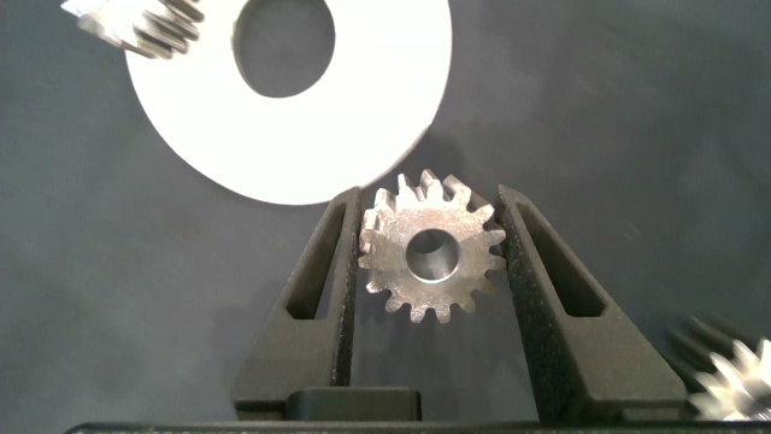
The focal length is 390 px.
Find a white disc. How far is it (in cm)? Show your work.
Position in the image: (311, 144)
Opposite edges: (141, 102), (440, 102)
Apparent size = 440 − 141 = 299 px
True size ≈ 13.5 cm
Distance from the camera = focal length × true size / apparent size = 390 × 13.5 / 299 = 17.6 cm
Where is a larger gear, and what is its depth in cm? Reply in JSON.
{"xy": [435, 253], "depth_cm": 11.5}
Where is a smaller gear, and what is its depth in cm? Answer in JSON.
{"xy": [745, 374], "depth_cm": 18.0}
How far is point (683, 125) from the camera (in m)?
0.17
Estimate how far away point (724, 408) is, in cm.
18.3
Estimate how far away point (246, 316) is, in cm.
19.6
